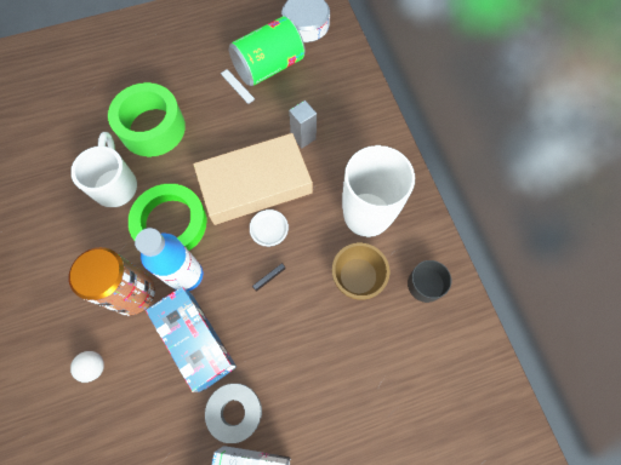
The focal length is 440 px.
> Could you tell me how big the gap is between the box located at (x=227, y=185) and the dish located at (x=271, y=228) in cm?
Approximately 0.7 cm
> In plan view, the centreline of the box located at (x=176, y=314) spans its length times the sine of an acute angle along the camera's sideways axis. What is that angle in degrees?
Approximately 35°
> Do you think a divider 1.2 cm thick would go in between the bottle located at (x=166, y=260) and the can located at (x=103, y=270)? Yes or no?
Yes
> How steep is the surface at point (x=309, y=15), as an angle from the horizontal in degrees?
Approximately 0°
